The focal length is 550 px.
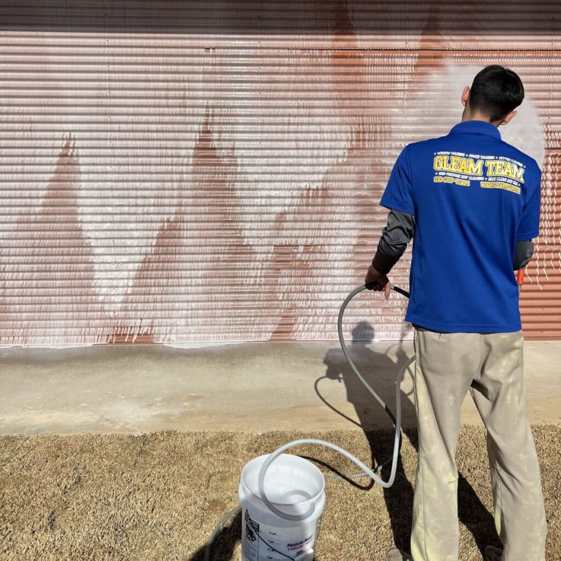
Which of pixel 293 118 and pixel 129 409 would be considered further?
pixel 293 118

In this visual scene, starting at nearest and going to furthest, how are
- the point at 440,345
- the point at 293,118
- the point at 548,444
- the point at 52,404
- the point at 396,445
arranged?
the point at 440,345 < the point at 396,445 < the point at 548,444 < the point at 52,404 < the point at 293,118

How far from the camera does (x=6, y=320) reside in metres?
5.10

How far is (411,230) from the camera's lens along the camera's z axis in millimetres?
2176

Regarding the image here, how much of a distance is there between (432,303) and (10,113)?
173 inches

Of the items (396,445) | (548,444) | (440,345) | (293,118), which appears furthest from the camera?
(293,118)

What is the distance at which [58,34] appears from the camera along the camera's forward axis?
192 inches

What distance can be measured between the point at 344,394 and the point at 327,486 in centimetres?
128

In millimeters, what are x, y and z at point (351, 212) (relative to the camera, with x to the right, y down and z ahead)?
(676, -639, 5176)

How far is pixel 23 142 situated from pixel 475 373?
14.7ft

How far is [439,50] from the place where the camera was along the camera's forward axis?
5.02 m

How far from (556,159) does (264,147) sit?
2743mm

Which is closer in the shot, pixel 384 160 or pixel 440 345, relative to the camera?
pixel 440 345

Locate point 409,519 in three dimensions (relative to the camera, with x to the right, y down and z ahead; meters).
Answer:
(0.61, 1.13, 2.60)

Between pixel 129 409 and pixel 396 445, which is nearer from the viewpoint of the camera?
pixel 396 445

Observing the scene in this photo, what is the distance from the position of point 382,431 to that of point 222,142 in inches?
118

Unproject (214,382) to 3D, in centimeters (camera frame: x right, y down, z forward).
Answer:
(-52, 80, 429)

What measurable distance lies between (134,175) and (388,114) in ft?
7.94

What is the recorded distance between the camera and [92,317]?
5.14m

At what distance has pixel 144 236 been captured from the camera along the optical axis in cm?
511

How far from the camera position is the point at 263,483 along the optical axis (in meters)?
2.22

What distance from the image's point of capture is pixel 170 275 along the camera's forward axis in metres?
5.15

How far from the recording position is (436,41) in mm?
5012
